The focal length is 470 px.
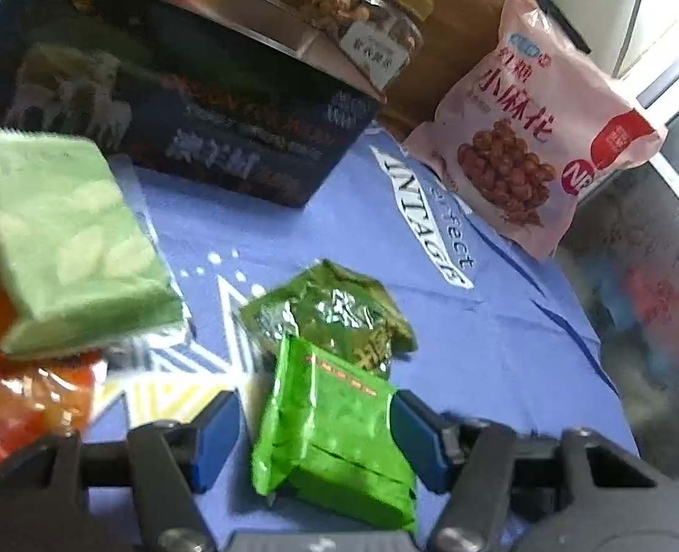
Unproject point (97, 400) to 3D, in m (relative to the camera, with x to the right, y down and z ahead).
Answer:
(-0.075, 0.039, 0.129)

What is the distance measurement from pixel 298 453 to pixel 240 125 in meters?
0.153

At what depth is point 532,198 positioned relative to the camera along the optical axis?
18.48 inches

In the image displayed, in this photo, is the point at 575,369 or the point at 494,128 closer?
the point at 575,369

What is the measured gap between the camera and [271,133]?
0.746ft

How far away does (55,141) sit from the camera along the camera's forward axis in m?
0.142

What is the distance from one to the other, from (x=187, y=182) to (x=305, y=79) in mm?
78

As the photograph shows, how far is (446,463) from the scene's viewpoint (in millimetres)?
94

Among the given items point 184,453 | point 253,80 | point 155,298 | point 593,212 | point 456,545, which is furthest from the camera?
point 593,212

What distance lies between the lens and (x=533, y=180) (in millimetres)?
456

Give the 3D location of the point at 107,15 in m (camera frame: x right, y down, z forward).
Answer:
(-0.090, -0.104, 0.147)

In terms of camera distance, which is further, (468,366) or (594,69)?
(594,69)

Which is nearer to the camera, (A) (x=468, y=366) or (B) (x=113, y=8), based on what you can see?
(B) (x=113, y=8)

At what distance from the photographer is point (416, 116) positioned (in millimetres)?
508

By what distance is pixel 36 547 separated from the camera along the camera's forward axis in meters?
0.049

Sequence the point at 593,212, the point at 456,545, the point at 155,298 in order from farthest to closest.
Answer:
the point at 593,212 > the point at 155,298 > the point at 456,545

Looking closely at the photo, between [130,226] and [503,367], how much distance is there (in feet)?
0.863

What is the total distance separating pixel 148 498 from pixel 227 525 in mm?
78

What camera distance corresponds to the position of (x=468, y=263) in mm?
383

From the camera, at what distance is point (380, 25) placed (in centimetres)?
32.4

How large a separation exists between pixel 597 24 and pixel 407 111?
30.3cm

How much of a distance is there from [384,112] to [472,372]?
323 mm

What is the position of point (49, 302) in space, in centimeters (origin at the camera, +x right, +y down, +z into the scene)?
(-7.6, 0.6, 10.7)
